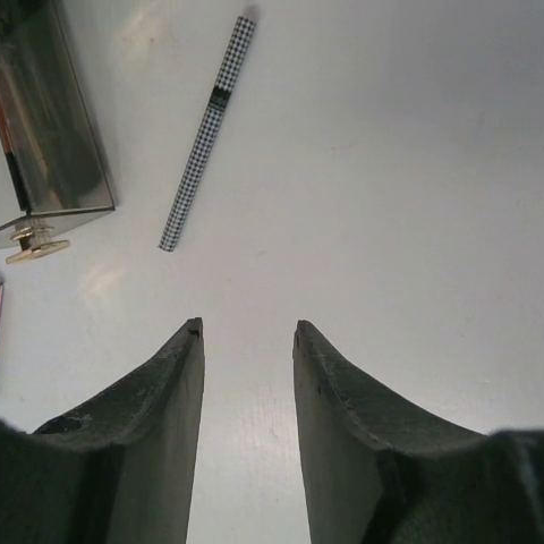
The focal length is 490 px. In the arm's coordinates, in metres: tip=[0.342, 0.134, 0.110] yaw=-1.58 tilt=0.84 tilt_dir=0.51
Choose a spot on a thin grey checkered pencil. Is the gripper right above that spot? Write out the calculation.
Thin grey checkered pencil: pixel (244, 28)
Spot straight below the gripper: (352, 272)
Gap right in the image ≈ -0.057 m
Gap up in the image ≈ 0.118 m
Image right, in the arm's axes = (cos(yaw), sin(yaw)) = (cos(-1.58), sin(-1.58)) = (-0.009, -1.000)
Image up, in the arm's axes = (-sin(yaw), cos(yaw)) = (1.000, -0.009)
Move = gap right · image right + gap up · image up = -0.057 · (-0.009, -1.000) + 0.118 · (1.000, -0.009) = (0.119, 0.056) m
Goal = tip + move = (0.342, 0.134) + (0.119, 0.056) = (0.461, 0.190) m
Length of the move = √(0.119² + 0.056²) = 0.132 m
Lined up (within 0.02 m)? 0.132 ≥ 0.02, so no
